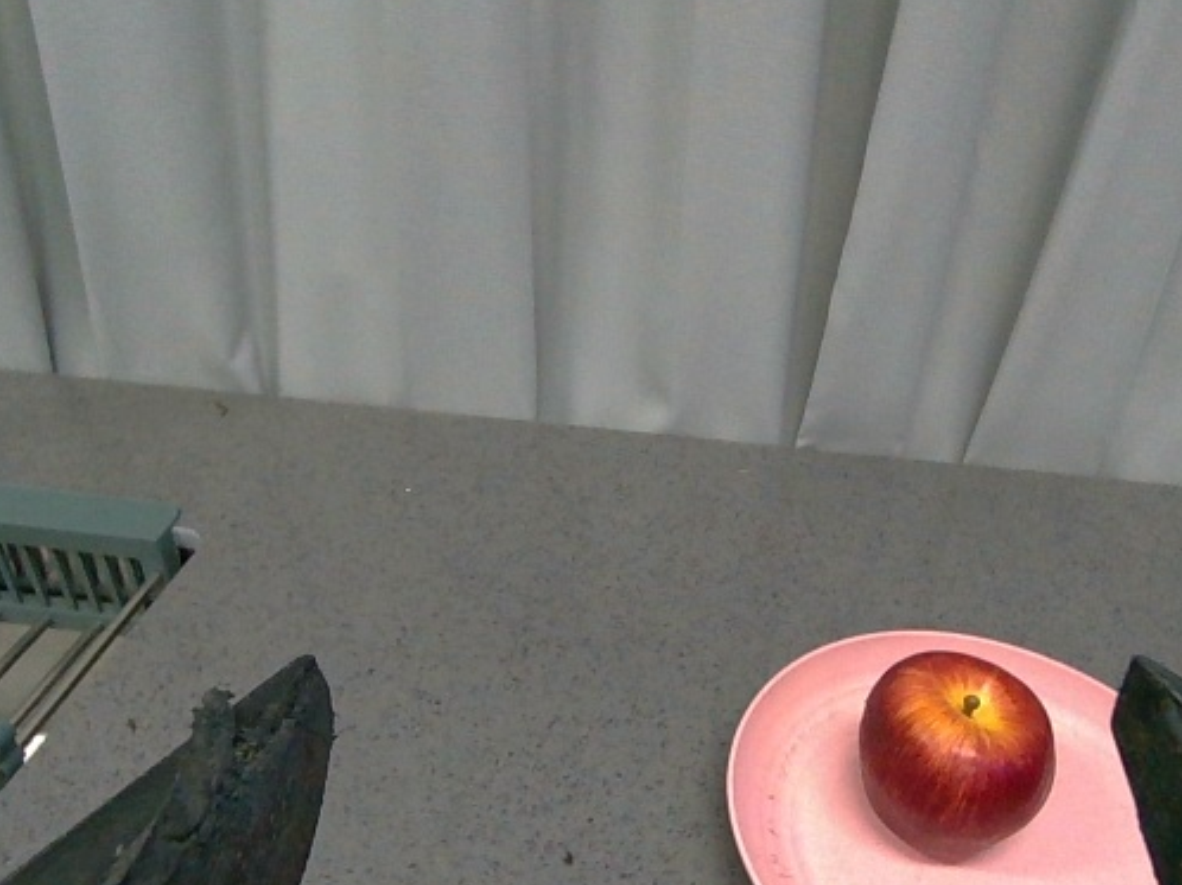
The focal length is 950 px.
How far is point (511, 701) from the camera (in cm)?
48.6
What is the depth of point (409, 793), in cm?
43.3
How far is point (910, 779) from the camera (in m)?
0.38
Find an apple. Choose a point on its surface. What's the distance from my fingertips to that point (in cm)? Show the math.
Where the fingertips would meet: at (723, 686), depth ≈ 10.2 cm
Apple: at (957, 743), depth ≈ 37.6 cm
Forward = object depth − fingertip depth = 37.6 − 10.2 = 27.4 cm
Right of the fingertips ≈ 12.1 cm
Down from the fingertips ≈ 7.3 cm
Total distance = √(forward² + right² + down²) = √(27.4² + 12.1² + 7.3²) = 30.8 cm
